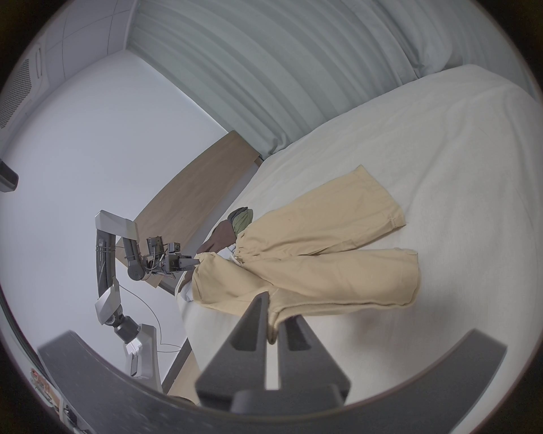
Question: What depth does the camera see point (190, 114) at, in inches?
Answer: Its depth is about 44.9in.

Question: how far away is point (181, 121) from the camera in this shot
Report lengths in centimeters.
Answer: 109.0cm.

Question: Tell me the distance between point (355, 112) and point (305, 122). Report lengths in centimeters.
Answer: Roughly 44.2cm.

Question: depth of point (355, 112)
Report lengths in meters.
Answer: 0.681m, roughly.

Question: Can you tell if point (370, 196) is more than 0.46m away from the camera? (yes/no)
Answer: no

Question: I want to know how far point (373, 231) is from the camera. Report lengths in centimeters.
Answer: Estimated at 19.4cm.

